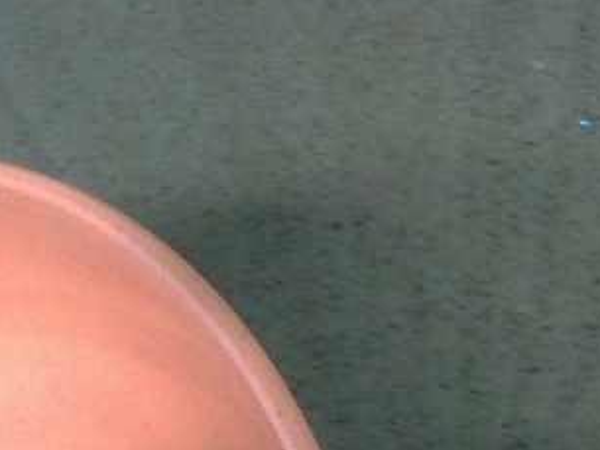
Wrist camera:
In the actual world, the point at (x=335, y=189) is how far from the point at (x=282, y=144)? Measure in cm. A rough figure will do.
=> 3 cm
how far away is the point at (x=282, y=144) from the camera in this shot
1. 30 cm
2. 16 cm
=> 1
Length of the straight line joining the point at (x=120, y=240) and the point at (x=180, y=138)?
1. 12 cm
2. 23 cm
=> 2
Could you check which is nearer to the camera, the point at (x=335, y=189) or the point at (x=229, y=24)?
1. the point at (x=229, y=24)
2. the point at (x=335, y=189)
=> 2
